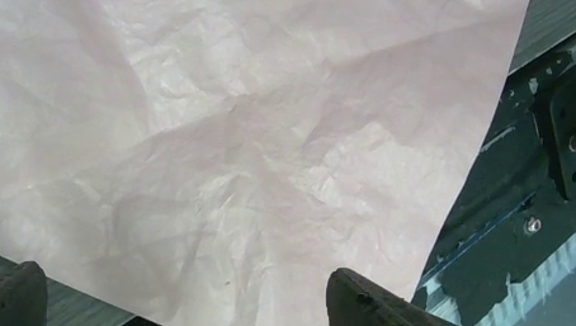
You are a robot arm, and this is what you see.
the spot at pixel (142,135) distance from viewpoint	0.194 metres.
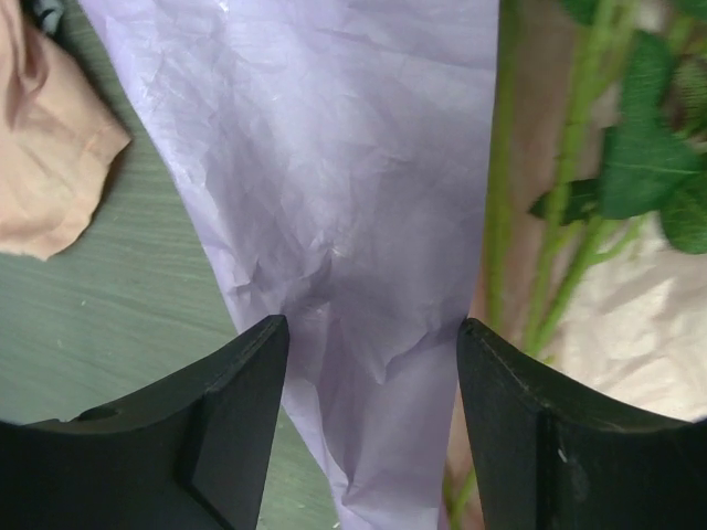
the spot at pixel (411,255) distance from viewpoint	0.137 metres.
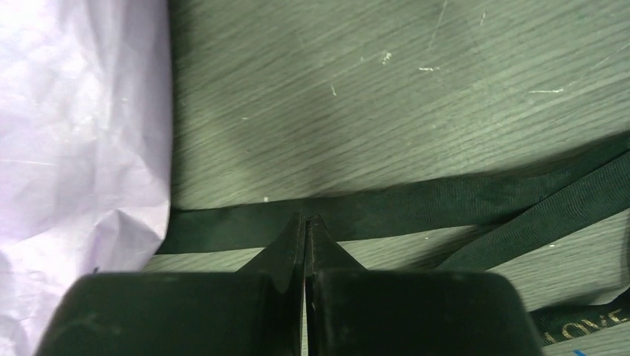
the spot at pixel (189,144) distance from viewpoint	0.158 metres.
